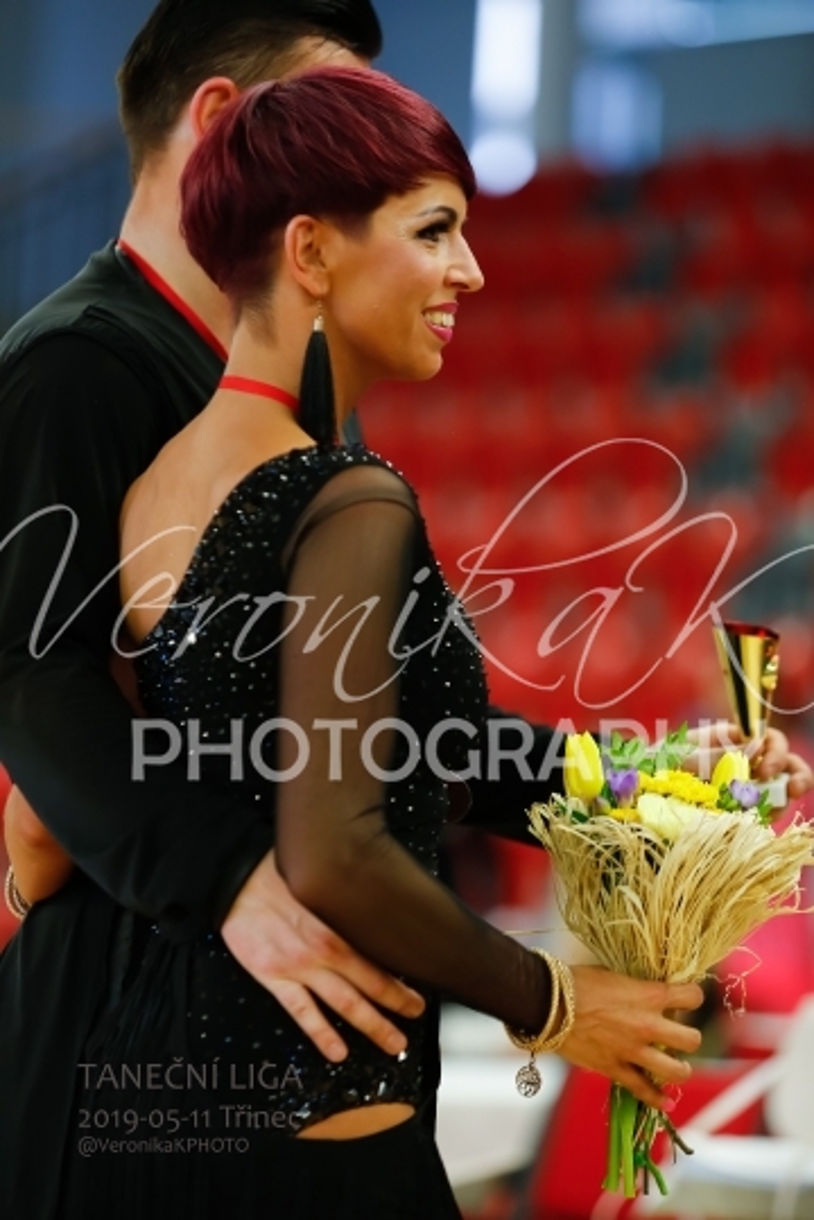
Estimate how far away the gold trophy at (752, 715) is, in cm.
522.1
